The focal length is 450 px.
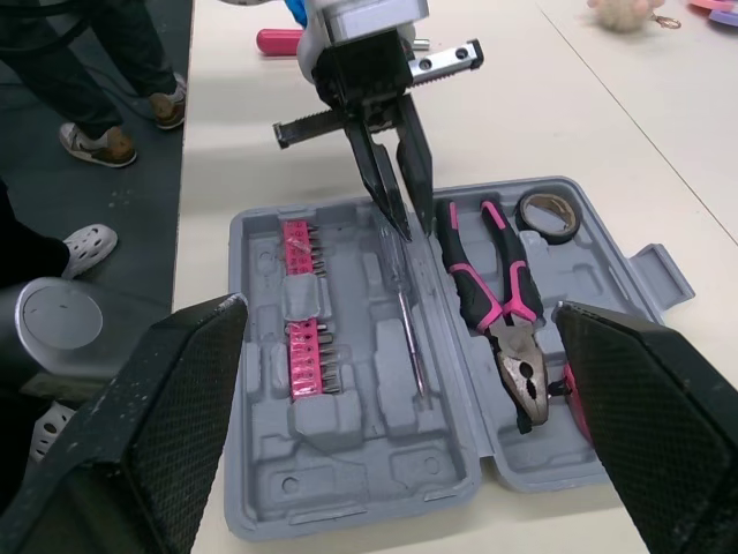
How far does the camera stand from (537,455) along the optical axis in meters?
0.224

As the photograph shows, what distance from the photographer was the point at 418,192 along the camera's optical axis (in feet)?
0.779

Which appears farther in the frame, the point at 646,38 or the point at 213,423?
the point at 646,38

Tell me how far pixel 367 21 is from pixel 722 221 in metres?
0.305

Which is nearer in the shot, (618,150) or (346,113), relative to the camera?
(346,113)

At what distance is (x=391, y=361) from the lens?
247mm

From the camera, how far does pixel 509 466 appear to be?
0.724ft

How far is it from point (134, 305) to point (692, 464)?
1.390 feet

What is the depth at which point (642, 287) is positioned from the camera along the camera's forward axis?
0.267 metres

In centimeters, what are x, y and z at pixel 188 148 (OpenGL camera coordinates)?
(-15.5, 11.2, -38.2)

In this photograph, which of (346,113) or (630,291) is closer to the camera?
(346,113)

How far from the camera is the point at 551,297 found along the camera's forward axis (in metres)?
0.274

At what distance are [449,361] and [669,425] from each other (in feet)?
0.591

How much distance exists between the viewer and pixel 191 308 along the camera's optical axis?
0.087 meters

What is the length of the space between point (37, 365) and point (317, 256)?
0.224m

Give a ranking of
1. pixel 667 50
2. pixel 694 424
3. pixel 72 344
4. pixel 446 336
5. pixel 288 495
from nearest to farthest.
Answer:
pixel 694 424
pixel 288 495
pixel 446 336
pixel 72 344
pixel 667 50

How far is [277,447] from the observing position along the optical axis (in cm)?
22.9

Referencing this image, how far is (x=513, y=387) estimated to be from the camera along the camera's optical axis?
0.239 m

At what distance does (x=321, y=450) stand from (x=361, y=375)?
0.044 metres

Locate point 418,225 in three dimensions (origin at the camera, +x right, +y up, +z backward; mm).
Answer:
(31, 36, -299)

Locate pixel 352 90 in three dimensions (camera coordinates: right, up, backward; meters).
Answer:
(-0.009, 0.094, -0.223)

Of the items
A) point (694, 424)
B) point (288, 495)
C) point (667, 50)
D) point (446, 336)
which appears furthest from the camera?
point (667, 50)

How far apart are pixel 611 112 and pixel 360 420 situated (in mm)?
359
